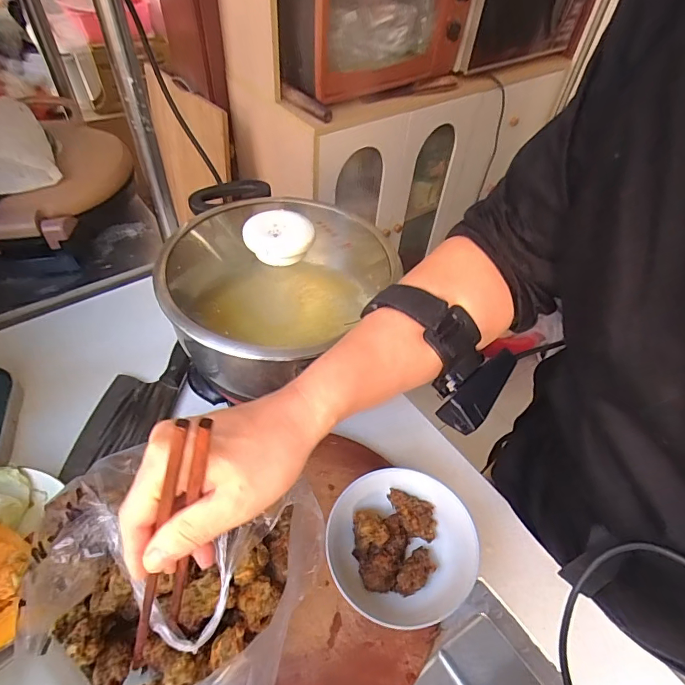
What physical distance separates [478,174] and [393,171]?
44.2 centimetres

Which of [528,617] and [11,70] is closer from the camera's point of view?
[528,617]

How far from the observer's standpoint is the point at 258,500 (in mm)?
227

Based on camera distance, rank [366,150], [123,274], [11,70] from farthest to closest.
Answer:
[11,70] → [366,150] → [123,274]

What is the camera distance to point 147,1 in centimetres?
128.6

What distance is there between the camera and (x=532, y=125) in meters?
1.52

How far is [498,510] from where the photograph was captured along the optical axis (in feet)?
1.57

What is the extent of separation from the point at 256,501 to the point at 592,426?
0.770ft

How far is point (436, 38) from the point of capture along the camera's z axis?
1.12m

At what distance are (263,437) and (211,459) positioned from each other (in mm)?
29

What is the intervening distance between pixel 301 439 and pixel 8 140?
601mm

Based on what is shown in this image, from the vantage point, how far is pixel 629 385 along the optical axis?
0.800ft

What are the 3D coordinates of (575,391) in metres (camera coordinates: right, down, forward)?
(0.170, 0.038, 0.317)

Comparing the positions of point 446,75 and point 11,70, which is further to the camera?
point 11,70

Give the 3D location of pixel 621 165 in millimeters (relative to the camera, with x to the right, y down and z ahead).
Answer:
(137, -85, 224)

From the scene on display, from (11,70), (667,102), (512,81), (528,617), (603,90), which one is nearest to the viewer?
(667,102)

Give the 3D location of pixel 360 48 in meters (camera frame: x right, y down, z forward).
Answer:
(0.042, -0.669, 1.087)

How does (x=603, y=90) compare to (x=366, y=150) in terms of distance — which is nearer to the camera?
(x=603, y=90)

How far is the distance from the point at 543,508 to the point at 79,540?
396 mm

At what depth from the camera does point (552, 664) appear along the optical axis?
0.38m

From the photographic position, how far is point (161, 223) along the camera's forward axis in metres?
0.68

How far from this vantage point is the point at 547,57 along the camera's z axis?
4.362 feet

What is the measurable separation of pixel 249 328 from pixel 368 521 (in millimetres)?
240
